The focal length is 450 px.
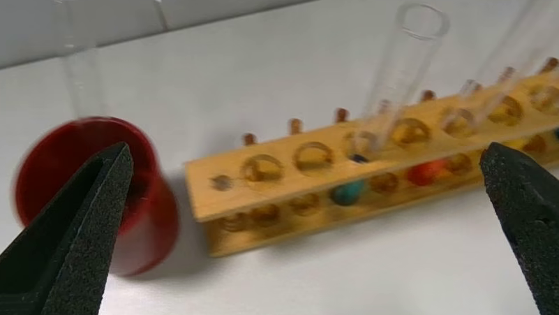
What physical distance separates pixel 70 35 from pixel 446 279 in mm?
366

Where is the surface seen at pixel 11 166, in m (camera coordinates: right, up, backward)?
(-0.221, -0.008, -0.364)

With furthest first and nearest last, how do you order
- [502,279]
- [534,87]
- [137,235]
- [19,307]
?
[502,279], [534,87], [137,235], [19,307]

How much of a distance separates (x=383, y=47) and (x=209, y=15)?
0.533 feet

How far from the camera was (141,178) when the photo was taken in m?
0.321

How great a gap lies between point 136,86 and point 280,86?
12.7 cm

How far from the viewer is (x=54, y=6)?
368 mm

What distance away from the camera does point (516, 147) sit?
0.331 meters

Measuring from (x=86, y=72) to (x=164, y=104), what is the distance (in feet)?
0.276

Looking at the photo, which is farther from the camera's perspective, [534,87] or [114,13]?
[114,13]

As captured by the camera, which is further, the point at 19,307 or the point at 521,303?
the point at 521,303

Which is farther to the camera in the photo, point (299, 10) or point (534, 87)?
point (299, 10)

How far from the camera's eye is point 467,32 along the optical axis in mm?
413

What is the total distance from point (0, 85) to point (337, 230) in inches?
12.79

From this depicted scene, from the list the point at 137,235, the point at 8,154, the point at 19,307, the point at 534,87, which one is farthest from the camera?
the point at 8,154

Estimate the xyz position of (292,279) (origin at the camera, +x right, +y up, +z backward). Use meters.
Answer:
(0.009, -0.086, -0.314)

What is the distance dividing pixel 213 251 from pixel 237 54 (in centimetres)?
18.5

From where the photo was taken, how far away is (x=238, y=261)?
1.055 feet

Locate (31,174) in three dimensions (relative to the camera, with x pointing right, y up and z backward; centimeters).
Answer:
(-14.5, -1.0, -25.9)

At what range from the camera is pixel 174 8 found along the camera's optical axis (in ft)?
1.317

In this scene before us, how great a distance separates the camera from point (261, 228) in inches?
12.49

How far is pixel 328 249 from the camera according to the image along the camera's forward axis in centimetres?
32.4

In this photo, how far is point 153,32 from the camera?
0.419 m
